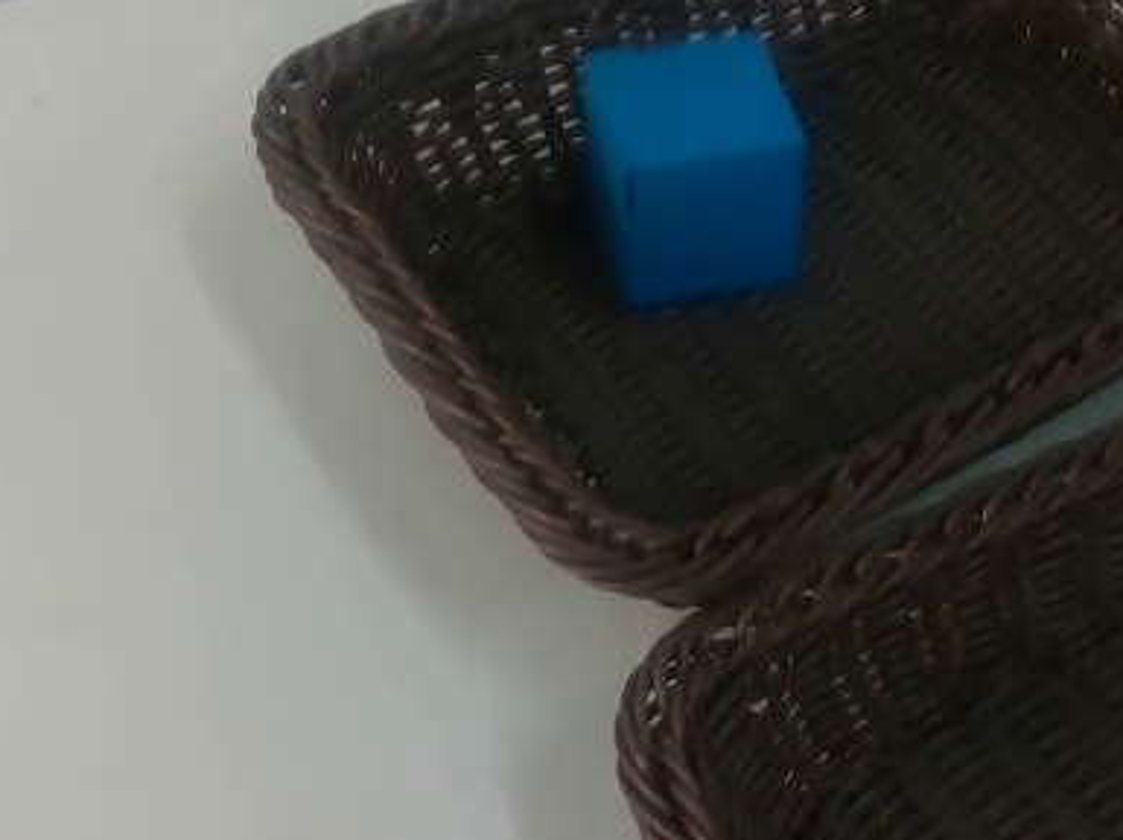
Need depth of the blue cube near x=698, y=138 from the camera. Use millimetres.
467mm.
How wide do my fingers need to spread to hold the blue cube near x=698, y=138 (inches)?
2.2in.
